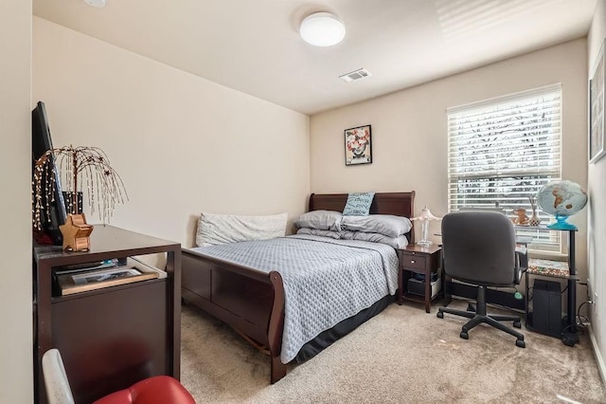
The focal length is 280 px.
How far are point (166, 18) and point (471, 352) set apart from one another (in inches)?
135

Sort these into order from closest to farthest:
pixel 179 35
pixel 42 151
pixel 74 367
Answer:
pixel 74 367 < pixel 42 151 < pixel 179 35

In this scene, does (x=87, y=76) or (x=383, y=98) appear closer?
(x=87, y=76)

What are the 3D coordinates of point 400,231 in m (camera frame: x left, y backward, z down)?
(-1.10, -3.16, 0.34)

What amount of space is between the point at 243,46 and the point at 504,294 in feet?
11.6

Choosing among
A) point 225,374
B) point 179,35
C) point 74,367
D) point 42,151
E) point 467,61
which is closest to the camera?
point 74,367

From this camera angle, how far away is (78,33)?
2365 millimetres

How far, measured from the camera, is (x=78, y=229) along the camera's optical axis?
106 cm

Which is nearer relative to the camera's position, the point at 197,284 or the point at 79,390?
the point at 79,390

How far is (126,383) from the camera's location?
1.15m

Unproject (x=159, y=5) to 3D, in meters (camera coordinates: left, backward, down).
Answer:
(1.03, -2.01, -1.42)

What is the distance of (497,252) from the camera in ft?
7.20

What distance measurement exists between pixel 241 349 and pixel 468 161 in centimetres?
298

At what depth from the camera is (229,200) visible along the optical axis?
138 inches

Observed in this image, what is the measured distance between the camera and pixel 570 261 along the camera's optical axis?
7.35ft

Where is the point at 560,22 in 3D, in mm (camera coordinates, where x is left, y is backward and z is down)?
(-2051, -2225, -1431)

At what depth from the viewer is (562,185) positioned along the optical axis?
90.1 inches

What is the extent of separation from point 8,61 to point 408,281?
331 centimetres

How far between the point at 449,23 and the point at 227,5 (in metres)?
1.72

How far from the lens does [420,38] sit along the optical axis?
7.94ft

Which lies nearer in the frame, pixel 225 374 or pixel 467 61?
pixel 225 374

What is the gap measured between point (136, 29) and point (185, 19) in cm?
48

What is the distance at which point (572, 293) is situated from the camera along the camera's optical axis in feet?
7.30
